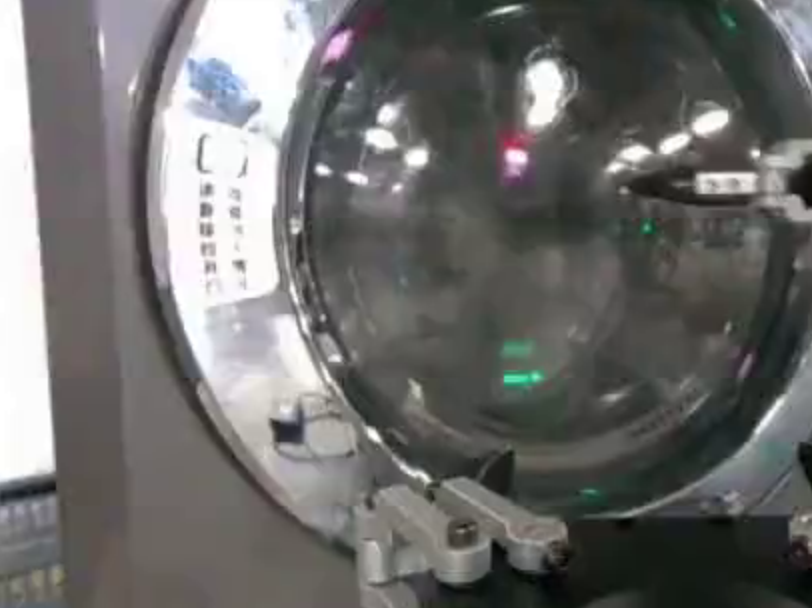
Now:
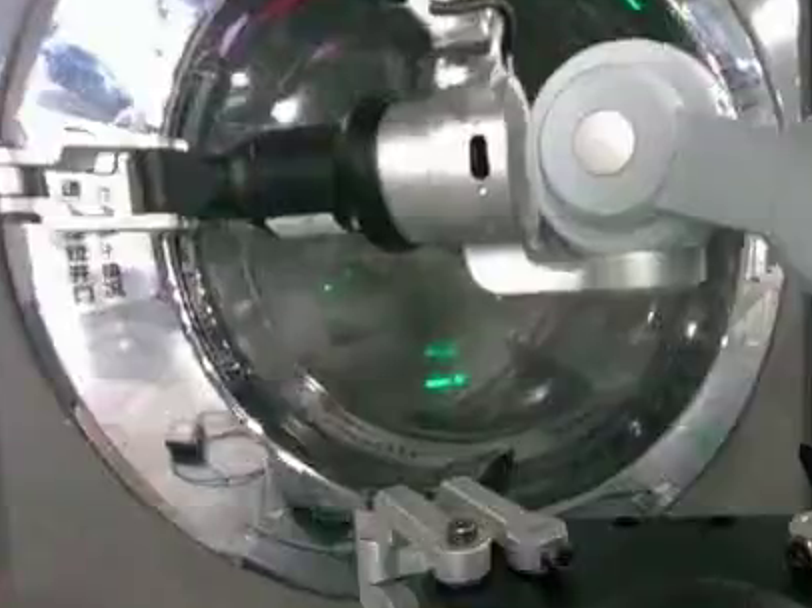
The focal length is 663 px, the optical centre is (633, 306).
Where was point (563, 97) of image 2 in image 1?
moved
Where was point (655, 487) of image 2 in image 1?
[723, 495]
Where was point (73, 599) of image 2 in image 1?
[176, 569]
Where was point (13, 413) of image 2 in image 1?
[130, 388]
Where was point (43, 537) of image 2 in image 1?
[152, 508]
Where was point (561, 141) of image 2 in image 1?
moved
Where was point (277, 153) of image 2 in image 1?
moved
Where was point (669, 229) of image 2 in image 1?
moved
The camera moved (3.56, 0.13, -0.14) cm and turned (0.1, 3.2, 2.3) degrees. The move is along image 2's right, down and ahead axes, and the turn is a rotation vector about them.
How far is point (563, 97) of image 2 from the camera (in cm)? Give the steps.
In image 1: it moved, so can't triangulate
Depth by eye ≈ 24.9 cm
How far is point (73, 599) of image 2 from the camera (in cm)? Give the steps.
In image 1: (176, 569)
Lens distortion: small
Without the rotation = (176, 569) rotated by (-0.1, -3.2, -2.3) degrees = (130, 601)
Disparity in x = 130 - 73 = 57 px
Pixels from centre = 130 - 633 = -503 px
Depth = (focal length × move right - pixels from centre × move ahead) / disparity = (663 × 3.56 - (-503) × (-0.14)) / 57 = (2360.28 - 70.42) / 57 = 2289.86 / 57 = 40.2 cm
